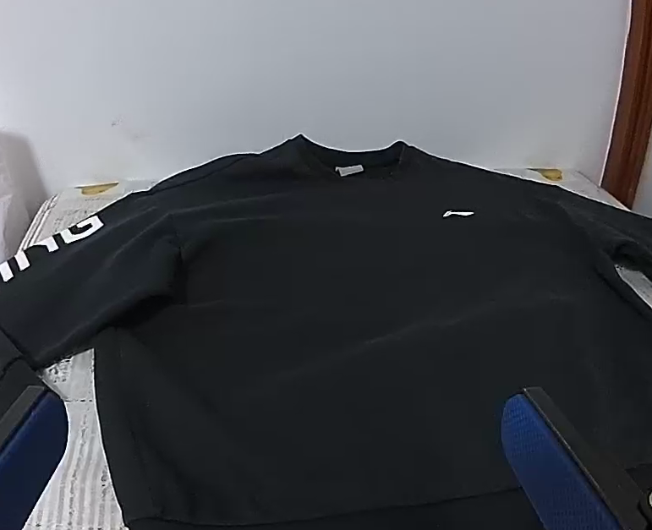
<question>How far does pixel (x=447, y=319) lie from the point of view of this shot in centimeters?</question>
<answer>47.8</answer>
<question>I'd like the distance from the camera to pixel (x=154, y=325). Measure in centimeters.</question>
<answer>46.3</answer>
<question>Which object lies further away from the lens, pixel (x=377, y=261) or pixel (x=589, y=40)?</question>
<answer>pixel (x=589, y=40)</answer>
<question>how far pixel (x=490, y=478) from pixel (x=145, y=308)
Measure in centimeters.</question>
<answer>33.9</answer>
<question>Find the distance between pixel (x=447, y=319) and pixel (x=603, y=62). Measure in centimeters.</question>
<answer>62.8</answer>
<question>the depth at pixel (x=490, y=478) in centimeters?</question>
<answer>34.0</answer>
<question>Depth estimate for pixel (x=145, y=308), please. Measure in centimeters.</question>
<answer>47.8</answer>
